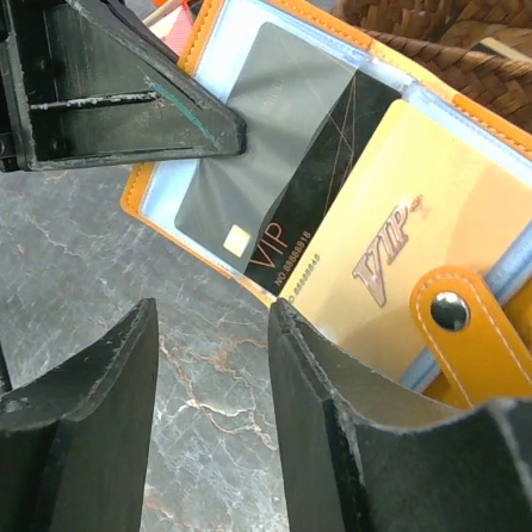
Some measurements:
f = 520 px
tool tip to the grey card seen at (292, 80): 7 centimetres
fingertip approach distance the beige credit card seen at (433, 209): 1 centimetre
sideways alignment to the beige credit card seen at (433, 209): 6 centimetres to the right
